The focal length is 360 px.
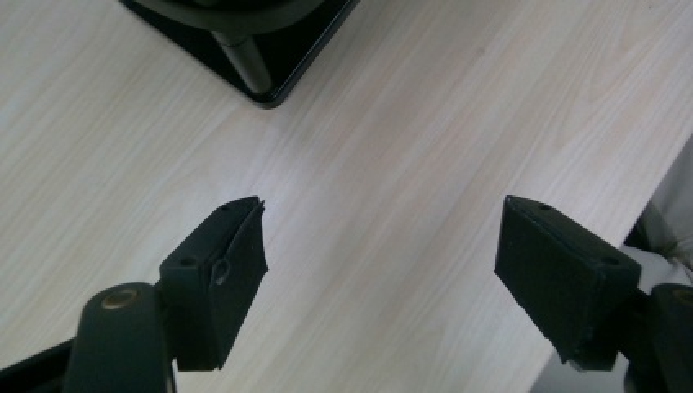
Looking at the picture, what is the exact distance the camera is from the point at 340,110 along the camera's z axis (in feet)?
0.762

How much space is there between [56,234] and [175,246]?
0.244 feet

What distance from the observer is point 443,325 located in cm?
23.0

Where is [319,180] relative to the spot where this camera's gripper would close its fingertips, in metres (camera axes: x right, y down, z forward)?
(-0.027, -0.018, 0.117)

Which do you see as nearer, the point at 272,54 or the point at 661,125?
the point at 272,54

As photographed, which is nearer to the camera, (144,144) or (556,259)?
(556,259)

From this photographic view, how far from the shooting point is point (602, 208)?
0.236m

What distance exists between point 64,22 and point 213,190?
0.145m

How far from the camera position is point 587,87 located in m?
0.240

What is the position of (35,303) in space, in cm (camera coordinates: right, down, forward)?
(-19.4, 6.6, 21.9)

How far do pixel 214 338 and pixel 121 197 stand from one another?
195 millimetres

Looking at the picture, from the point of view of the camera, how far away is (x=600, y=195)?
237 millimetres

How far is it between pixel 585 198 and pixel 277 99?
0.701 ft

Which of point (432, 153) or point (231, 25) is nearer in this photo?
point (231, 25)

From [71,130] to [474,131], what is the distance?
0.261m

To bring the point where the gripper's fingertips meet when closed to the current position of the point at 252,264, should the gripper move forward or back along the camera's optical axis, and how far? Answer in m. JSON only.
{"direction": "back", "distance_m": 0.025}

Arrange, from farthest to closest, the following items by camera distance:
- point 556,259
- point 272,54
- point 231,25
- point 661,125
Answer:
point 661,125 → point 272,54 → point 231,25 → point 556,259

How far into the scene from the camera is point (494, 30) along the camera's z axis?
23.9cm

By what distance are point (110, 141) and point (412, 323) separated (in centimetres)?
22.6

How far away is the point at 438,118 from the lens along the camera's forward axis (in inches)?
9.26

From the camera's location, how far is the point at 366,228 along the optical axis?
0.230 m

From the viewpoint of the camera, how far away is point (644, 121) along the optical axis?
241mm

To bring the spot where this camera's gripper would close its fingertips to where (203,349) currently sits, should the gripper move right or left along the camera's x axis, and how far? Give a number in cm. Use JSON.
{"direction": "left", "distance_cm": 3.8}

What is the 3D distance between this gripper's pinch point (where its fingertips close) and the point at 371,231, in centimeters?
11.8

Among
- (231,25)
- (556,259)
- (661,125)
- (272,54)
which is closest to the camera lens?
(556,259)

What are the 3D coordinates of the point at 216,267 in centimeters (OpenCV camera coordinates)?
(-2.6, 1.4, 7.0)

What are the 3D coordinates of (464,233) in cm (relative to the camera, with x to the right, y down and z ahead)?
(7.7, 2.4, 23.2)
